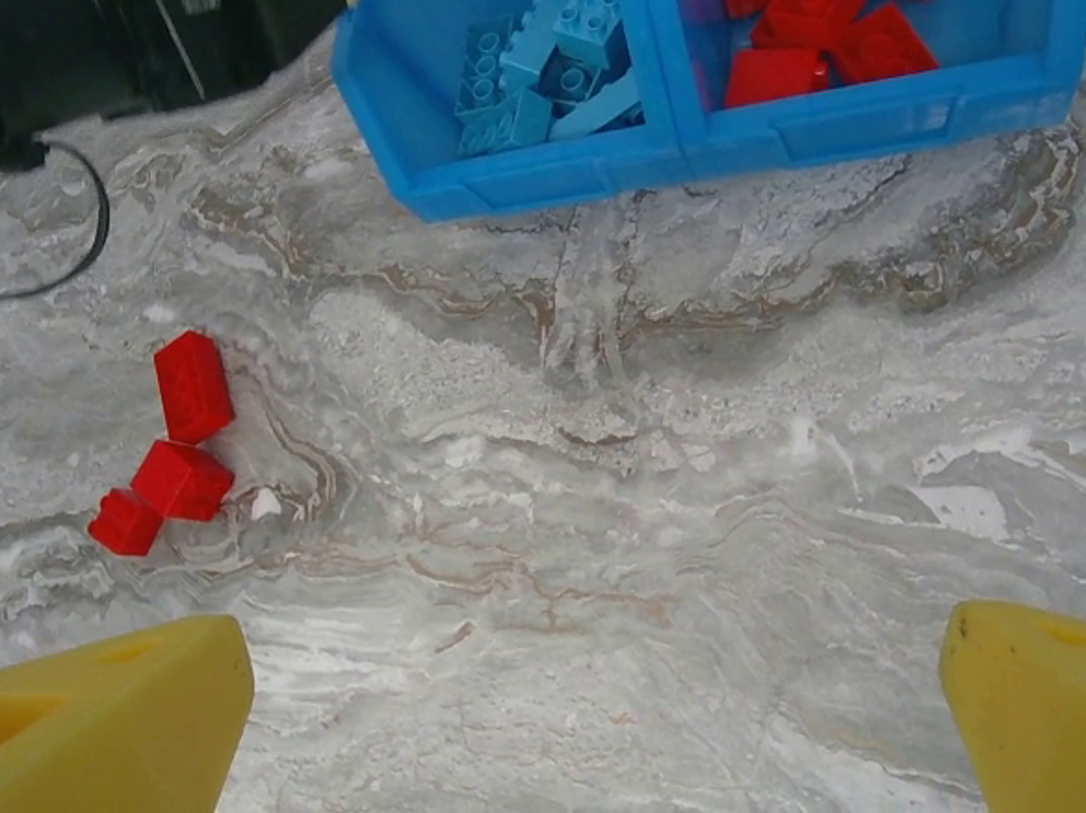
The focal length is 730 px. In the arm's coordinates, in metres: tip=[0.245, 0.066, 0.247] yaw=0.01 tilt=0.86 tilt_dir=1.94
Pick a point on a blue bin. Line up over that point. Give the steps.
Blue bin: at (1003, 28)
Spot straight below the gripper: (811, 629)
Gap right in the image ≈ 0.117 m
Gap up in the image ≈ 0.254 m
Image right, in the arm's axes = (cos(yaw), sin(yaw)) = (cos(0.01), sin(0.01)) = (1.000, 0.010)
Image up, in the arm's axes = (-sin(yaw), cos(yaw)) = (-0.010, 1.000)
Move = gap right × image right + gap up × image up = 0.117 × (1.000, 0.010) + 0.254 × (-0.010, 1.000) = (0.114, 0.255) m
Target = tip + move = (0.245, 0.066) + (0.114, 0.255) = (0.359, 0.321) m
Length of the move = √(0.114² + 0.255²) = 0.279 m
Lined up already (within 0.02 m)? 0.279 ≥ 0.02, so no
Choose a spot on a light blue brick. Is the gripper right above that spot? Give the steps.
Light blue brick: at (591, 38)
Spot straight below the gripper: (811, 629)
Gap right in the image ≈ -0.068 m
Gap up in the image ≈ 0.284 m
Image right, in the arm's axes = (cos(yaw), sin(yaw)) = (cos(0.01), sin(0.01)) = (1.000, 0.010)
Image up, in the arm's axes = (-sin(yaw), cos(yaw)) = (-0.010, 1.000)
Move = gap right × image right + gap up × image up = -0.068 × (1.000, 0.010) + 0.284 × (-0.010, 1.000) = (-0.071, 0.283) m
Target = tip + move = (0.245, 0.066) + (-0.071, 0.283) = (0.174, 0.349) m
Length of the move = √((-0.071)² + 0.283²) = 0.292 m
Lined up (within 0.02 m)? 0.292 ≥ 0.02, so no
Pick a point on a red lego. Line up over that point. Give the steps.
Red lego: at (190, 375)
Spot straight below the gripper: (811, 629)
Gap right in the image ≈ -0.345 m
Gap up in the image ≈ 0.150 m
Image right, in the arm's axes = (cos(yaw), sin(yaw)) = (cos(0.01), sin(0.01)) = (1.000, 0.010)
Image up, in the arm's axes = (-sin(yaw), cos(yaw)) = (-0.010, 1.000)
Move = gap right × image right + gap up × image up = -0.345 × (1.000, 0.010) + 0.150 × (-0.010, 1.000) = (-0.346, 0.147) m
Target = tip + move = (0.245, 0.066) + (-0.346, 0.147) = (-0.101, 0.213) m
Length of the move = √((-0.346)² + 0.147²) = 0.376 m
Lined up already (within 0.02 m)? 0.376 ≥ 0.02, so no
